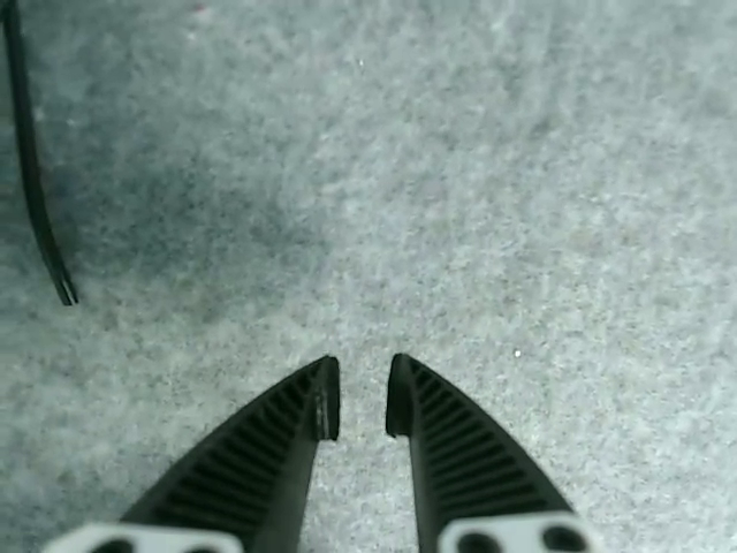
The spot at pixel (712, 378) has a depth from the camera of 0.18 m.
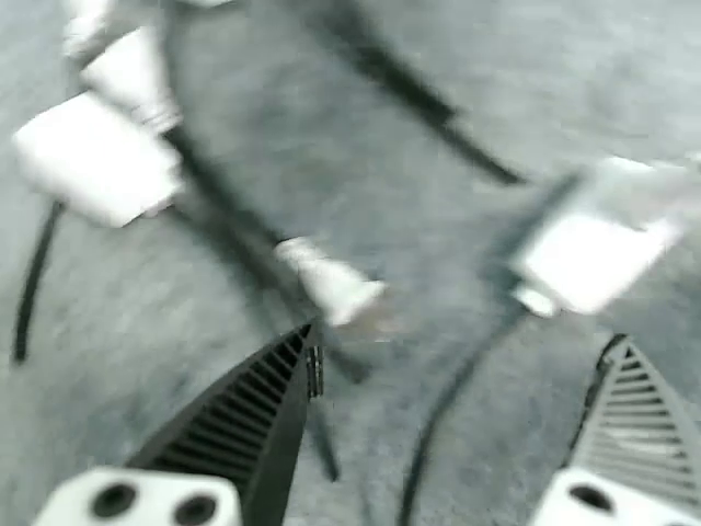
The spot at pixel (182, 373) has a depth from the camera of 0.20 m.
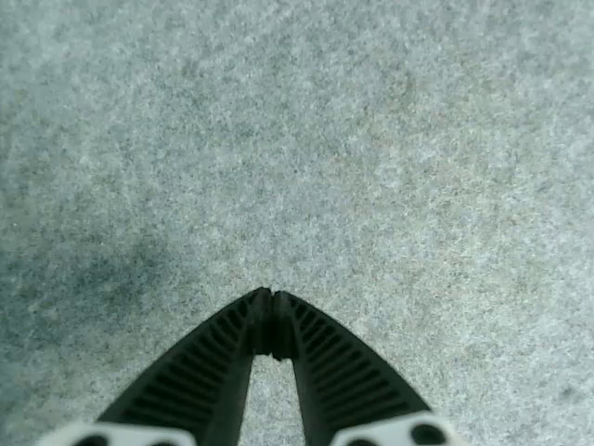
The spot at pixel (165, 43) has a depth from the camera of 0.18 m.
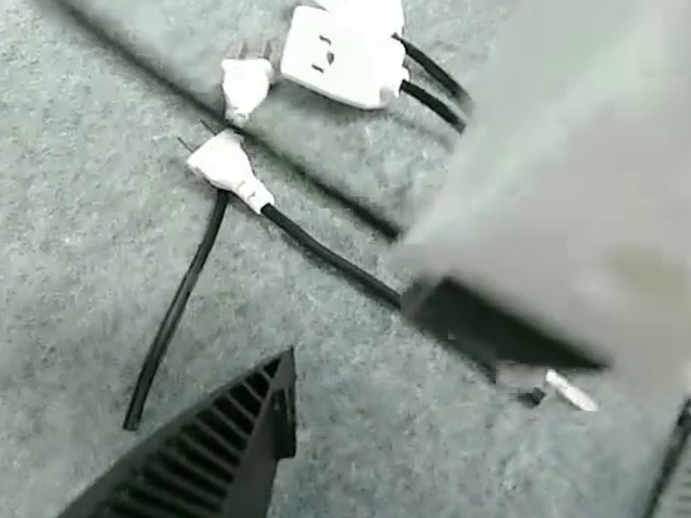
The spot at pixel (93, 160) has a depth from the camera of 0.31 m.
